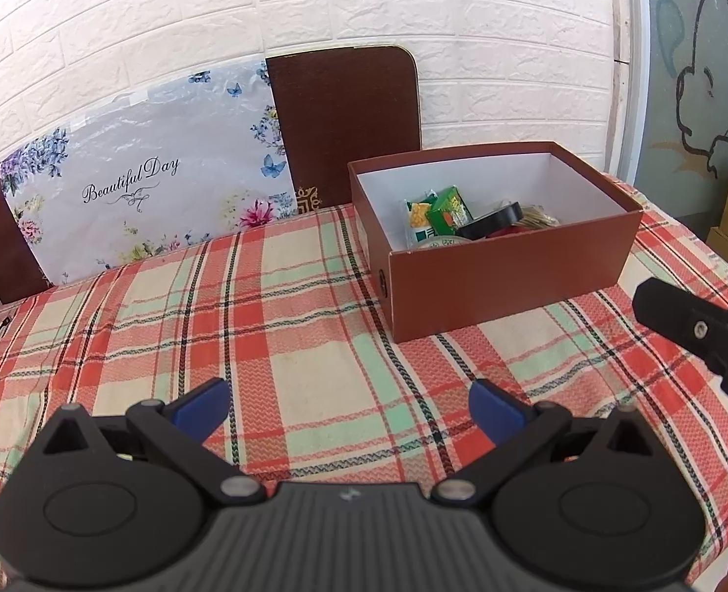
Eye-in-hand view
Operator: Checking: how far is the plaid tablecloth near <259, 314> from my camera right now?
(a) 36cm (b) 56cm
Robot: (a) 36cm
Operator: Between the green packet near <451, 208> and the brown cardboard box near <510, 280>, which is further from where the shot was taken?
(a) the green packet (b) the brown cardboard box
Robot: (a) the green packet
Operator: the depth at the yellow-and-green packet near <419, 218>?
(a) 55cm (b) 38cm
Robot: (b) 38cm
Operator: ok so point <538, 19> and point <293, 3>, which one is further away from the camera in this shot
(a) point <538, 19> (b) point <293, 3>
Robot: (a) point <538, 19>
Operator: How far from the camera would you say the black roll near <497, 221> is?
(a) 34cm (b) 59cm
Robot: (a) 34cm
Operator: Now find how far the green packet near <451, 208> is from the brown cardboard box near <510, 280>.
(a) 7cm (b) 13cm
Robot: (b) 13cm
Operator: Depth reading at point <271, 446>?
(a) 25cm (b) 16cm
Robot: (a) 25cm
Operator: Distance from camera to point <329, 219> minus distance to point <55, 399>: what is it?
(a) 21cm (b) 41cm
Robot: (a) 21cm
